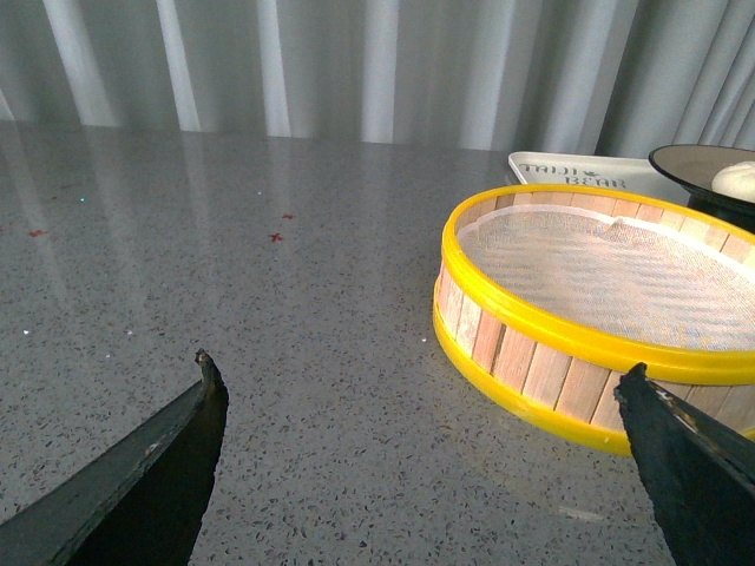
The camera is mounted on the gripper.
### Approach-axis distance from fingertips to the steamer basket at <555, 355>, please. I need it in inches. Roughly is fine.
~4 inches

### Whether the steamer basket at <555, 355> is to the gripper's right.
yes

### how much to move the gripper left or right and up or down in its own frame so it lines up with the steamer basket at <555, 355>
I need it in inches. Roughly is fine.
right: 3 inches / down: 3 inches

